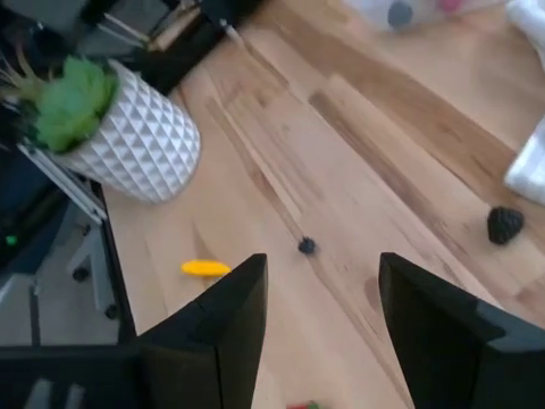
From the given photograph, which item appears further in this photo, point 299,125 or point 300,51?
point 300,51

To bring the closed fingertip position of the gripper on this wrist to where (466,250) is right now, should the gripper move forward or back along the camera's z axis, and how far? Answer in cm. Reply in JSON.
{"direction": "forward", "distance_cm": 15.4}

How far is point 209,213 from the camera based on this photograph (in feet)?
1.408

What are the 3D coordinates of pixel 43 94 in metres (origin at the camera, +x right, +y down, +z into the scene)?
(-0.238, -0.114, 0.393)

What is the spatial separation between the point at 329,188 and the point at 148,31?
547 millimetres

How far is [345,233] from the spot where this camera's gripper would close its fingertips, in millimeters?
221

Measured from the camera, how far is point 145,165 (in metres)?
0.424

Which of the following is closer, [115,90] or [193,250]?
[115,90]

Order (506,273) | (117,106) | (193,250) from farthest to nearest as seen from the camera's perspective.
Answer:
(193,250)
(117,106)
(506,273)

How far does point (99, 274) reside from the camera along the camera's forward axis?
75.98 inches

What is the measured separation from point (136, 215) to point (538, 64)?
0.472 meters

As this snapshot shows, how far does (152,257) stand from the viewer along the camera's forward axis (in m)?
0.456

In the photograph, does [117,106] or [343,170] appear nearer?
[343,170]

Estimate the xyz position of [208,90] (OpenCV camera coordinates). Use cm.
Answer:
(-8.9, -16.0, 52.1)

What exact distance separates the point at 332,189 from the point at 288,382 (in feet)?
0.570

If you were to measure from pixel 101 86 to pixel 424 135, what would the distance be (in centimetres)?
31.5

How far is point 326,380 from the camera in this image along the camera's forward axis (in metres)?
0.284

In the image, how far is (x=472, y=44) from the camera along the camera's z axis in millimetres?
321

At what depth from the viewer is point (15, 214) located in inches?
26.67

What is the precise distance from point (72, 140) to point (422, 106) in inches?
13.47

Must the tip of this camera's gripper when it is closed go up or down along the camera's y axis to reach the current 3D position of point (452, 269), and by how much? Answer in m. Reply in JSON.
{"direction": "down", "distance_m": 0.029}

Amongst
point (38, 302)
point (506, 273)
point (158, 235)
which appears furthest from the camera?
point (38, 302)

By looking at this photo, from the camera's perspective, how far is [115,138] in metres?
0.388

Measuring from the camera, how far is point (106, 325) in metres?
1.794

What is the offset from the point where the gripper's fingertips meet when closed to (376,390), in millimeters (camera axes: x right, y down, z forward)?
(59, 117, 154)

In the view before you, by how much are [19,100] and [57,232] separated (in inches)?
44.69

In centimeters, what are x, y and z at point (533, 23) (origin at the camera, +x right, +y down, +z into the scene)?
(20.0, -13.9, 26.8)
